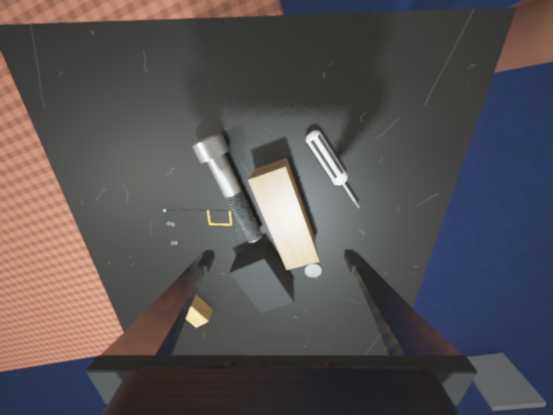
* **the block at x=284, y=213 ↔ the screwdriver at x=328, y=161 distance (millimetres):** 67
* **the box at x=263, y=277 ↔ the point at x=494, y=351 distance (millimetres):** 2422
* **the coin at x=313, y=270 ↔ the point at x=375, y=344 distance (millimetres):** 177
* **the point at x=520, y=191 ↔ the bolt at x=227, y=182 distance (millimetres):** 1640
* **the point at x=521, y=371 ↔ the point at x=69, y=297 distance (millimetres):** 2920
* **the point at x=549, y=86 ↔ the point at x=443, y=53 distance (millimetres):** 1376
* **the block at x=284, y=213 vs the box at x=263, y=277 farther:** box
